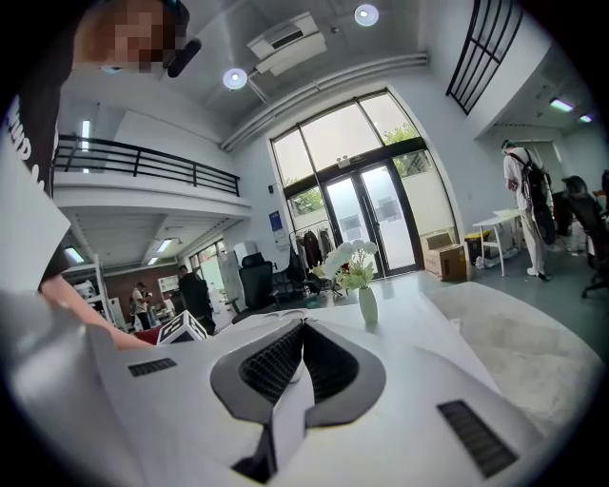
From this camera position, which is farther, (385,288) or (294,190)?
(294,190)

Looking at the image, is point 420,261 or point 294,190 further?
point 294,190

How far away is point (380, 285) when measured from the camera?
2679 millimetres

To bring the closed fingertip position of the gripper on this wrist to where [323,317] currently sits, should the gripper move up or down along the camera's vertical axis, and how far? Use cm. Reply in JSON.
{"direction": "down", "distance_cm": 26.4}

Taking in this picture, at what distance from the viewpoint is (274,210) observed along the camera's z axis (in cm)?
347.6

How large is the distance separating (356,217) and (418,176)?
172.2 centimetres

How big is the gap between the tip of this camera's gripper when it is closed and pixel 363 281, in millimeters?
374

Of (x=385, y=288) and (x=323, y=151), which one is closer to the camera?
(x=385, y=288)

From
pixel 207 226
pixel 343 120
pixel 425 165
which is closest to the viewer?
pixel 425 165

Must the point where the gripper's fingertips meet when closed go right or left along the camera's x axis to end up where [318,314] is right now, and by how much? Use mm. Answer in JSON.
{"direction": "right", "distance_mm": 67}

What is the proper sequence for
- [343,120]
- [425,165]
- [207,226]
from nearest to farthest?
1. [425,165]
2. [343,120]
3. [207,226]

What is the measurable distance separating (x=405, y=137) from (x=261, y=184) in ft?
12.50

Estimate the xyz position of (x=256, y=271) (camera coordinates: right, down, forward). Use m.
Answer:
(-0.692, 0.369, 1.945)

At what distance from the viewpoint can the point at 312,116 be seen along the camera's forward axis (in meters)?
3.24

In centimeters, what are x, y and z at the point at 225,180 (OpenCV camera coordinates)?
(-218.5, -177.2, 340.5)

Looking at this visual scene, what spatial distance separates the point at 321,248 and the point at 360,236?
1.02 metres

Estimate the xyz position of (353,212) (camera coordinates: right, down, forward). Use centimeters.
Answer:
(110.3, -75.8, 317.2)

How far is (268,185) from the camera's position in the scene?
11.397 ft

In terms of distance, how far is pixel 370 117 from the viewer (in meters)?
2.72

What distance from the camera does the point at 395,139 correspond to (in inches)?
102.09

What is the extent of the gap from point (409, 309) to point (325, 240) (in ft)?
7.81

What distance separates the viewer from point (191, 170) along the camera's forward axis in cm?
256.5

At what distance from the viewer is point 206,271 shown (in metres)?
5.00

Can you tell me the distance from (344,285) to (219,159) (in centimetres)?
469.4

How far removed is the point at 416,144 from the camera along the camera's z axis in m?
2.39

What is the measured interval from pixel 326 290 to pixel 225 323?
263.0 centimetres

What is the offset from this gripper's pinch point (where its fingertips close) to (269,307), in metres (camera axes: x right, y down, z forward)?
(-0.437, 0.720, 1.564)
